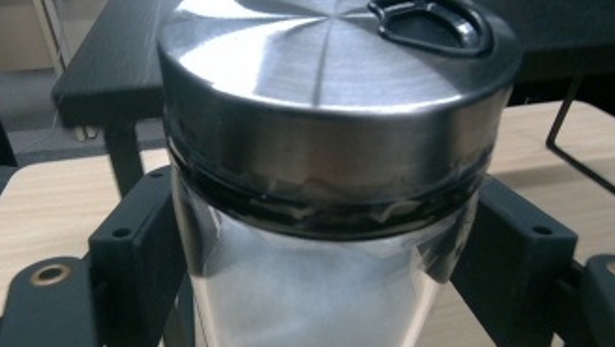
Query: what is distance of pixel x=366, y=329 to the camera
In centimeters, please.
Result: Estimated at 7.3 centimeters.
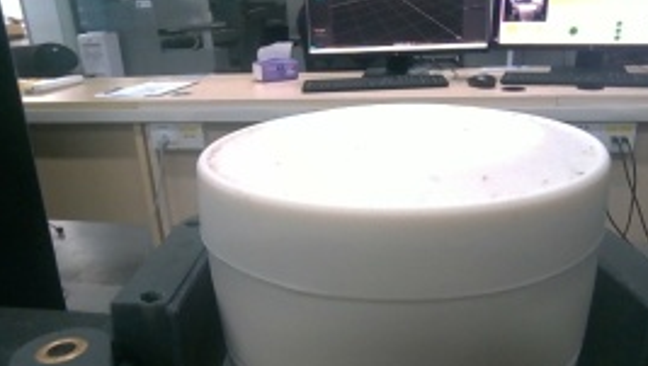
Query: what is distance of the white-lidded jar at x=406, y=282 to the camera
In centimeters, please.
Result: Estimated at 5.5 centimeters.
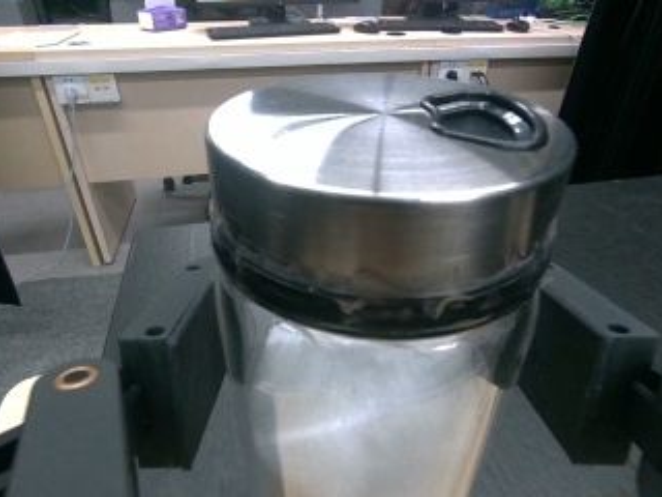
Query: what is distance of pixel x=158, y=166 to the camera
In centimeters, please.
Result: Estimated at 145.3 centimeters.
